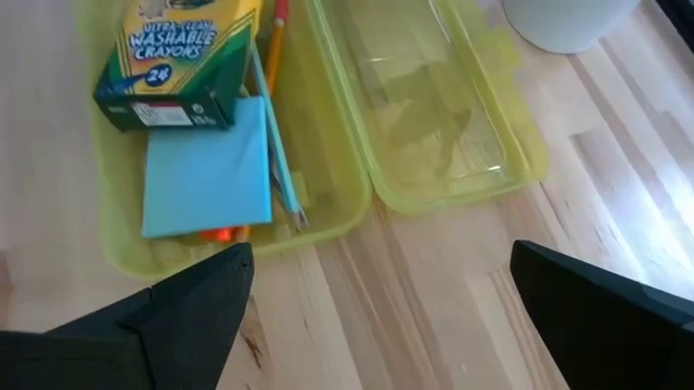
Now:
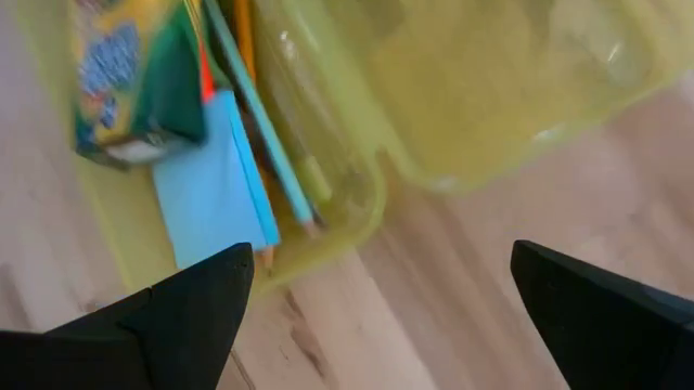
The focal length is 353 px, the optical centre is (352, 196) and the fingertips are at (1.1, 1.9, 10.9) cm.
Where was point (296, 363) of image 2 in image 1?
[238, 349]
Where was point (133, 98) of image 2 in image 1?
[194, 69]
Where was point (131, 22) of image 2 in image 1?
[209, 19]
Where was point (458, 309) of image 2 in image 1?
[389, 315]
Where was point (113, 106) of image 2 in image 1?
[165, 71]
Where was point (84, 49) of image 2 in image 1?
[143, 26]
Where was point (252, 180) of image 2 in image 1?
[265, 167]
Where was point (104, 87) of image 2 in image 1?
[158, 56]
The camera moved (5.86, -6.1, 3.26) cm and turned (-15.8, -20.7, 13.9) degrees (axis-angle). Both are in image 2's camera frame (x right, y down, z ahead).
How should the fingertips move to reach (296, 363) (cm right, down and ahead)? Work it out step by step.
Match in image 1: (238, 349)
Lens distortion: small
Corrected for the turn = (238, 349) rotated by (15.8, 20.7, -13.9) degrees = (397, 246)
Shift in y = 246 − 363 = -117 px
Pixels from centre = 246 − 196 = 50 px
Depth = (focal length × move down − pixels from centre × move ahead) ÷ shift = (353 × (-6.1) − 50 × 3.26) ÷ (-117) = (-2153.3 − 163) ÷ (-117) = -2316.3 ÷ (-117) = 19.8 cm
Right of the camera = (x − centre x) × depth ÷ focal length = (296 − 352) × 19.8 ÷ 353 = -3.1 cm
Down from the camera = (y − centre y) × depth ÷ focal length = (363 − 196) × 19.8 ÷ 353 = 9.4 cm
Offset = (right, down, depth) − fingertips = (-3.1, 9.4, 19.8) − (1.1, 1.9, 10.9) = (-4.2, 7.5, 8.9) cm
If I closed now, would that point be between the fingertips? no
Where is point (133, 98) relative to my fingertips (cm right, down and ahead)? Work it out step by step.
Match in image 1: (194, 69)
Lens distortion: small
Corrected for the turn = (194, 69) rotated by (15.8, 20.7, -13.9) degrees = (283, -4)
Shift in x = 283 − 133 = 150 px
Pixels from centre = 283 − 352 = -69 px
Depth = (focal length × move right − pixels from centre × move ahead) ÷ shift = (353 × 5.86 − (-69) × 3.26) ÷ 150 = (2068.58 − (-224.94)) ÷ 150 = 2293.52 ÷ 150 = 15.3 cm
Right of the camera = (x − centre x) × depth ÷ focal length = (133 − 352) × 15.3 ÷ 353 = -9.5 cm
Down from the camera = (y − centre y) × depth ÷ focal length = (98 − 196) × 15.3 ÷ 353 = -4.2 cm
Offset = (right, down, depth) − fingertips = (-9.5, -4.2, 15.3) − (1.1, 1.9, 10.9) = (-10.6, -6.1, 4.4) cm
If I closed now, would that point be between the fingertips? no
